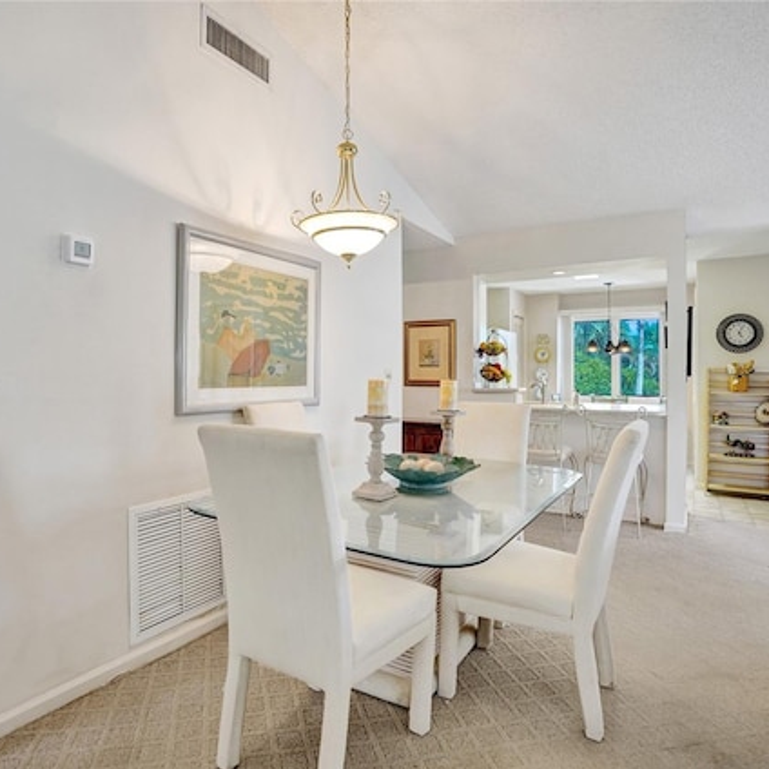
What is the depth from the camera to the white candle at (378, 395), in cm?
210.4
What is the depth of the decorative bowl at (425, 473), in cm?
225.6
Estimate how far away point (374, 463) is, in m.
2.184
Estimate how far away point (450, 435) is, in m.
2.547
